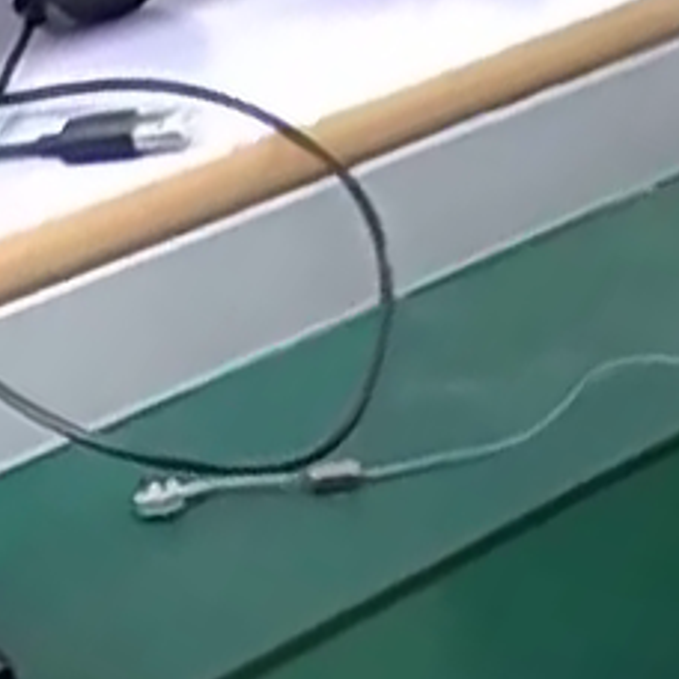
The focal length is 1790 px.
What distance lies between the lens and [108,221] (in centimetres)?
42.4

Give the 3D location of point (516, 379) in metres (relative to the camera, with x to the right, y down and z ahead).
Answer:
(0.138, 0.031, 1.396)

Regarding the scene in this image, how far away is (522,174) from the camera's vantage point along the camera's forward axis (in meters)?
0.494

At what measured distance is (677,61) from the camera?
1.690ft

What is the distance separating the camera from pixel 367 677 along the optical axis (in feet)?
4.172

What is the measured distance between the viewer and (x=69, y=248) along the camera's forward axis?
0.423 metres

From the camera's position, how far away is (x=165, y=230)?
0.435 metres

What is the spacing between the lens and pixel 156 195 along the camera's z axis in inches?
16.78

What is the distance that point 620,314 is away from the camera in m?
1.360

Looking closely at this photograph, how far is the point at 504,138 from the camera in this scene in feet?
1.587
